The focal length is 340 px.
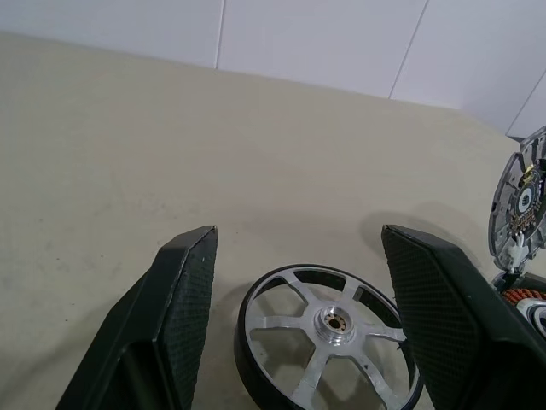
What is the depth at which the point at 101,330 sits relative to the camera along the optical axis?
6.2cm

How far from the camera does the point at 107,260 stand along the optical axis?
19.0cm

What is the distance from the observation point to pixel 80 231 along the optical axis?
204mm

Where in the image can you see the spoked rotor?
[328,341]

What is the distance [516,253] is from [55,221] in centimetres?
28.1

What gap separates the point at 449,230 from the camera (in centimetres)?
30.7

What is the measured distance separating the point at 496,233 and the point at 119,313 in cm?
21.2

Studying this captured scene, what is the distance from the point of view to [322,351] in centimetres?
14.1

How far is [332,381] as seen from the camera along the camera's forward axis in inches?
5.99

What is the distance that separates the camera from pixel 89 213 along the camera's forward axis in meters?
0.219

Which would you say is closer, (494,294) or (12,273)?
(494,294)

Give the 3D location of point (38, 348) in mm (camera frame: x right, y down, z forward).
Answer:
(-101, 61, 142)

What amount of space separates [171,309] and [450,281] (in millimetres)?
56

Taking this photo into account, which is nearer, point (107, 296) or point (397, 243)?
point (397, 243)

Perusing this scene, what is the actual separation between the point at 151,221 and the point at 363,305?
14.4 cm

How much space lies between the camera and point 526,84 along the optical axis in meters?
0.841

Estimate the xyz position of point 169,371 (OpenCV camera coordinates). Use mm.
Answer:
(-20, 31, 62)

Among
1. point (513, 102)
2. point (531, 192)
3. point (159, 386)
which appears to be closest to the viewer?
point (159, 386)
